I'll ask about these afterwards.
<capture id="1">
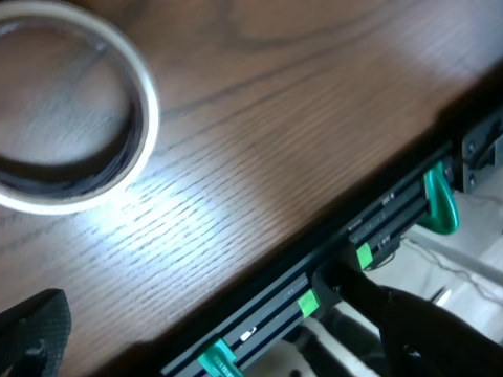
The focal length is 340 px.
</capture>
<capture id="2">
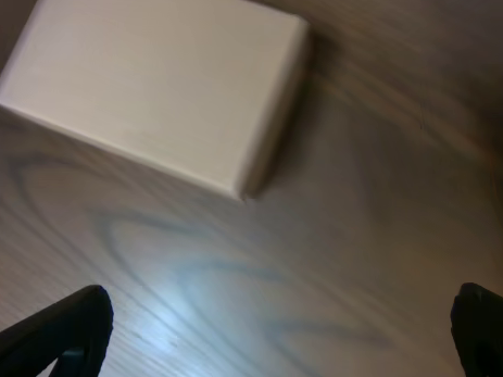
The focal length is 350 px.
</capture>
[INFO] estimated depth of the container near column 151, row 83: 255 mm.
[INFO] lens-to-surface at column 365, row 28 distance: 346 mm.
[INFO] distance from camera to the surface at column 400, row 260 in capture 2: 316 mm.
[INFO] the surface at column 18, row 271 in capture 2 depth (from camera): 366 mm.
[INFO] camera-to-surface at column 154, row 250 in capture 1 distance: 214 mm.
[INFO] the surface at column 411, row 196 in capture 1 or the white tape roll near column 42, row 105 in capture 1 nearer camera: The white tape roll near column 42, row 105 in capture 1.
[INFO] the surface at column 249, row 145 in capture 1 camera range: 227 mm.
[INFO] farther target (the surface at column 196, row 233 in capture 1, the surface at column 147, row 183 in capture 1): The surface at column 196, row 233 in capture 1.
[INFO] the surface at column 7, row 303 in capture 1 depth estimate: 176 mm.
